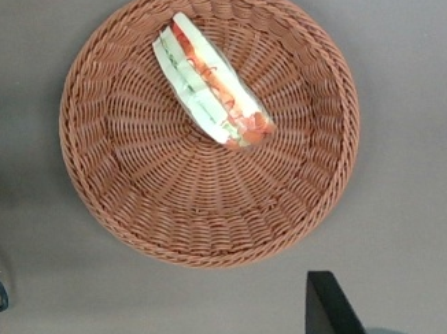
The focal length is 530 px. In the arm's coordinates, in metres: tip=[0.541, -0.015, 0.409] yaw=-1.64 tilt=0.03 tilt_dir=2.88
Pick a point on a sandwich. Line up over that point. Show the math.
Sandwich: pixel (213, 82)
Spot straight below the gripper: (206, 92)
Offset right in the picture: about 0.006 m
Offset up in the picture: about 0.008 m
Picture right, in the arm's axes = (cos(yaw), sin(yaw)) = (cos(-1.64), sin(-1.64)) = (-0.069, -0.998)
Picture up, in the arm's axes = (-sin(yaw), cos(yaw)) = (0.998, -0.069)
Move = offset right * picture right + offset up * picture up = 0.006 * (-0.069, -0.998) + 0.008 * (0.998, -0.069) = (0.008, -0.007) m
Goal = tip + move = (0.541, -0.015) + (0.008, -0.007) = (0.549, -0.022) m
Length of the move = sqrt(0.008^2 + (-0.007)^2) = 0.011 m
Lined up to begin with (within 0.02 m)? 0.011 < 0.02, so yes
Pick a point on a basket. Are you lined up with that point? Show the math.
Basket: pixel (189, 220)
Spot straight below the gripper: (206, 92)
Offset right in the picture: about -0.023 m
Offset up in the picture: about -0.158 m
Picture right, in the arm's axes = (cos(yaw), sin(yaw)) = (cos(-1.64), sin(-1.64)) = (-0.069, -0.998)
Picture up, in the arm's axes = (-sin(yaw), cos(yaw)) = (0.998, -0.069)
Move = offset right * picture right + offset up * picture up = -0.023 * (-0.069, -0.998) + (-0.158) * (0.998, -0.069) = (-0.156, 0.034) m
Goal = tip + move = (0.541, -0.015) + (-0.156, 0.034) = (0.385, 0.019) m
Length of the move = sqrt((-0.156)^2 + 0.034^2) = 0.160 m
Lined up (within 0.02 m)? 0.160 >= 0.02, so no
